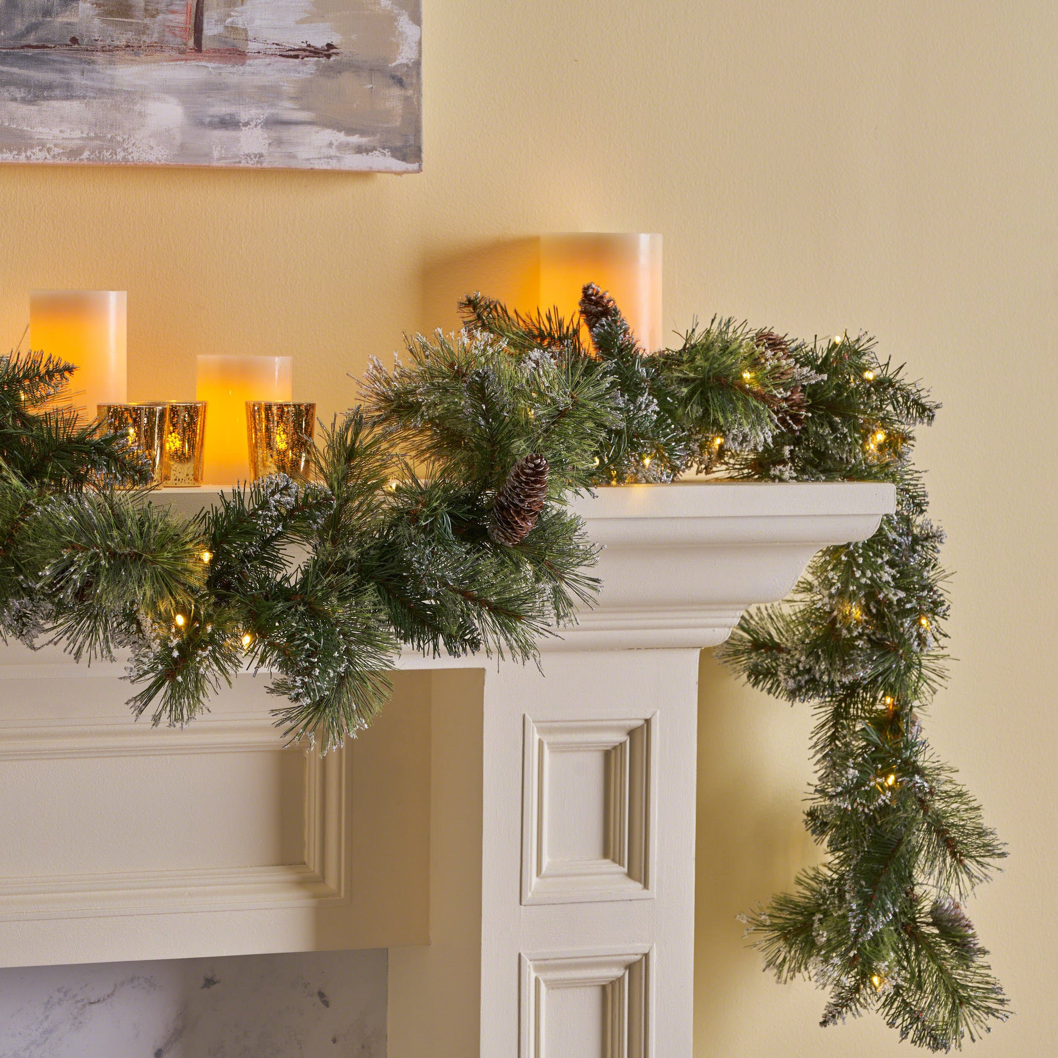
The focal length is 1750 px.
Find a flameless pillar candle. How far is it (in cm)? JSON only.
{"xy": [232, 407], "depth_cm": 144.3}
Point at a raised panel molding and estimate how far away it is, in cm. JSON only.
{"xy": [589, 811], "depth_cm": 146.9}
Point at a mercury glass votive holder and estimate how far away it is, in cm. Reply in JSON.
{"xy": [184, 444], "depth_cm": 135.2}
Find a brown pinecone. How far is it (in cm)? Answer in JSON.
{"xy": [519, 500], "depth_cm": 111.1}
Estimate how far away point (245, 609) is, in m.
1.09
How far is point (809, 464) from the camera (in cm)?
141.9
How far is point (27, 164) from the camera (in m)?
1.46
